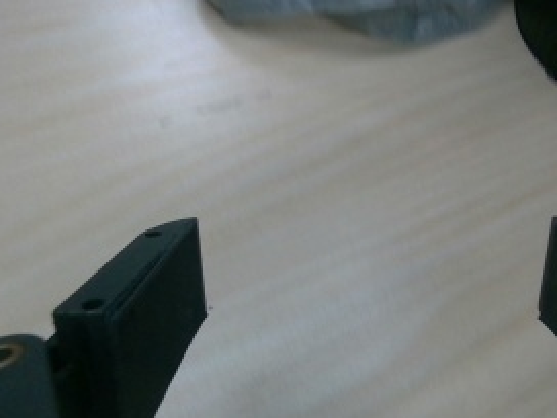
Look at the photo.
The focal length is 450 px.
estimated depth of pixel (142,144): 20.9 cm.
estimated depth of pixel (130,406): 7.1 cm.
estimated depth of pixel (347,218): 18.3 cm.
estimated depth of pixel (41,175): 20.2 cm.
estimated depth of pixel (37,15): 26.1 cm.
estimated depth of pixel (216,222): 18.6 cm.
